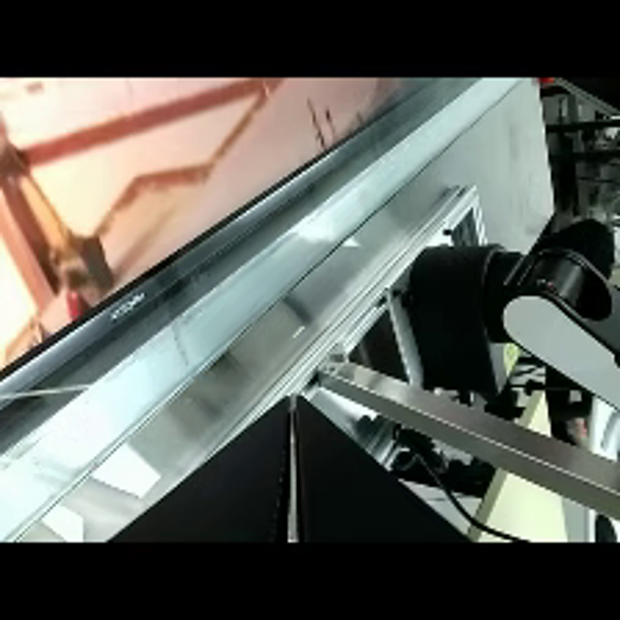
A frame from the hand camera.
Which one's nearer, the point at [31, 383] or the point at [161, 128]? the point at [31, 383]
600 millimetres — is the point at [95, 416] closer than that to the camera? yes
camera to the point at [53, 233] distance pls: ~343 millimetres
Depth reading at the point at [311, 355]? ~507 millimetres
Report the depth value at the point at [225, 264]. ~450 millimetres
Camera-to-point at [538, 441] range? ~367 millimetres
